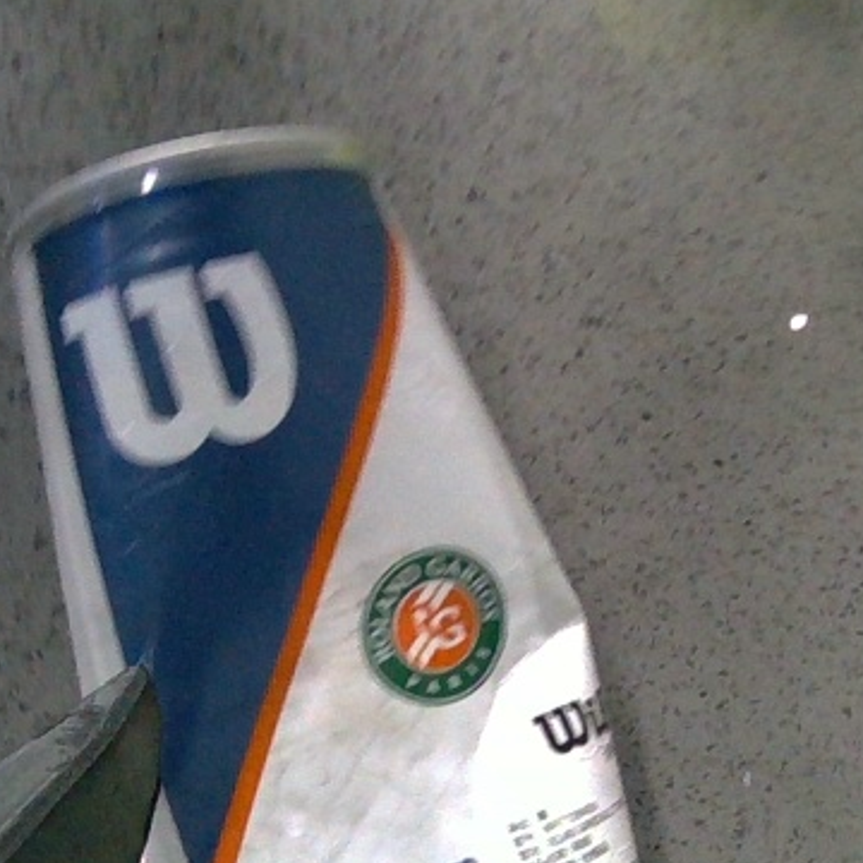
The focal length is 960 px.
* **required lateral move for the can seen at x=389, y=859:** left
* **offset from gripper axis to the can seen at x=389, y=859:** left: 0.021 m; down: 0.059 m
